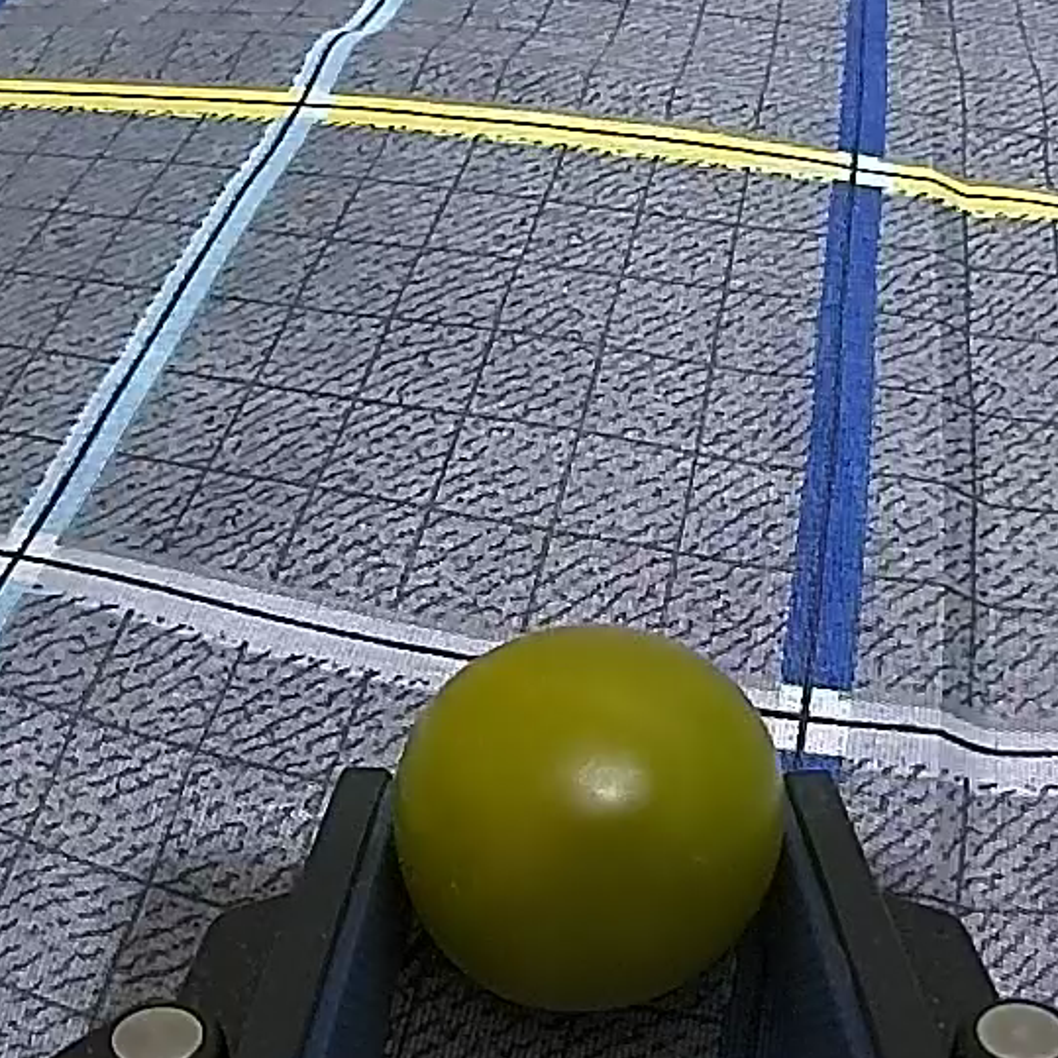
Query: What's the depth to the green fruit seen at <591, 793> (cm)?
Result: approx. 9.6 cm
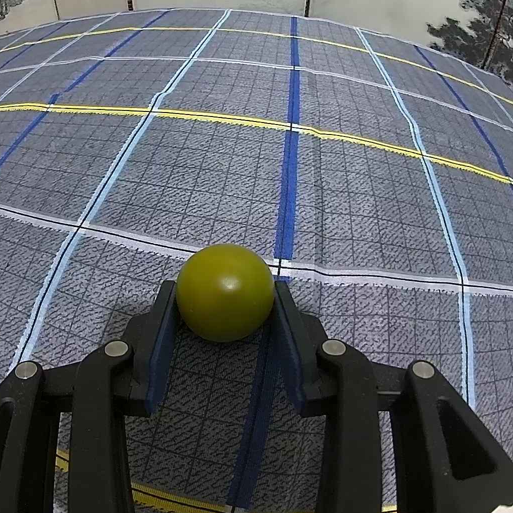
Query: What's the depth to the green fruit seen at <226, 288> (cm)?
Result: approx. 9.6 cm
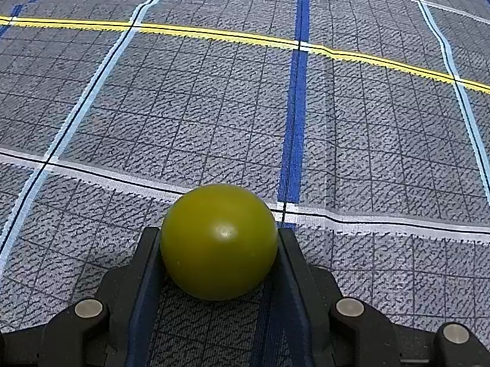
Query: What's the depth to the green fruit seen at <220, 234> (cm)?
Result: approx. 9.6 cm
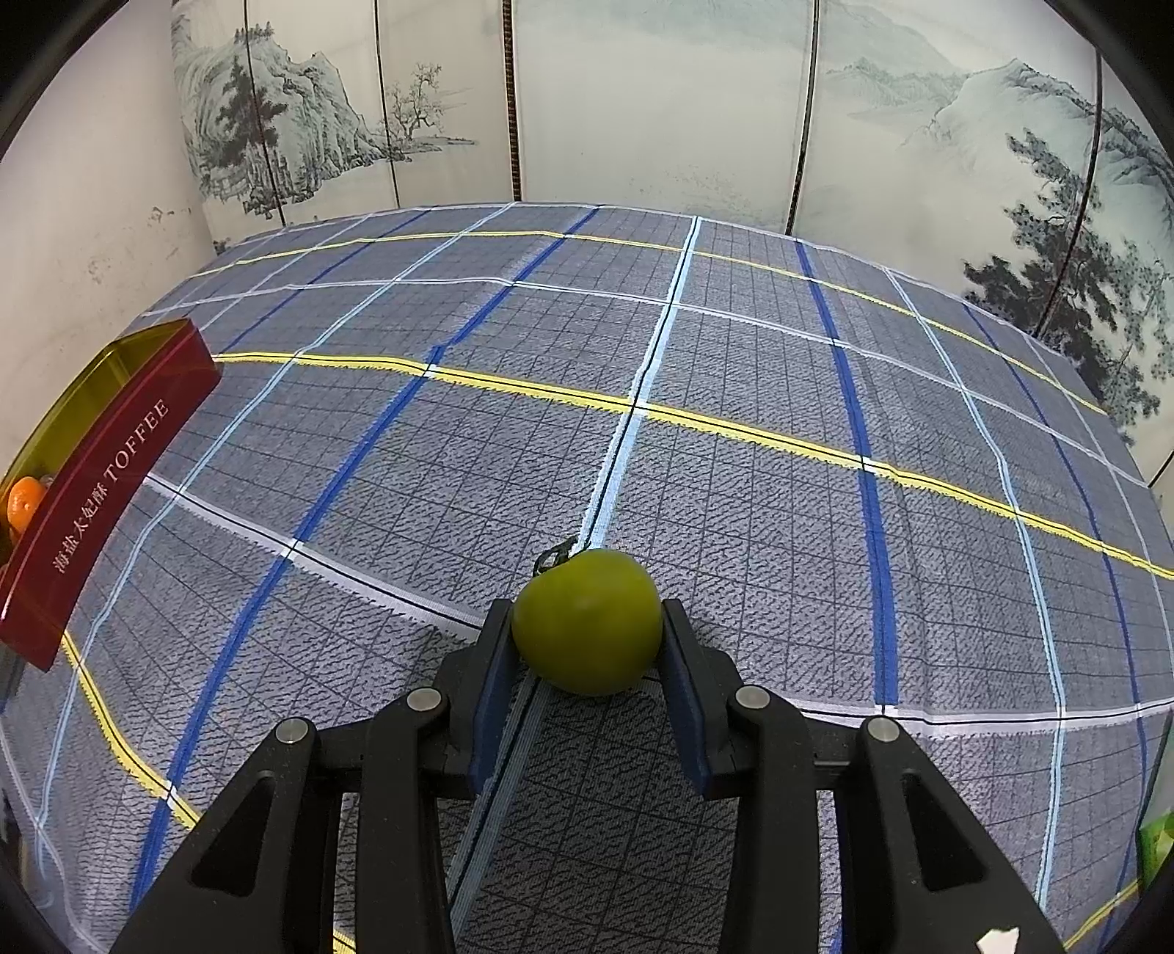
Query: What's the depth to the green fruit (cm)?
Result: approx. 9.8 cm
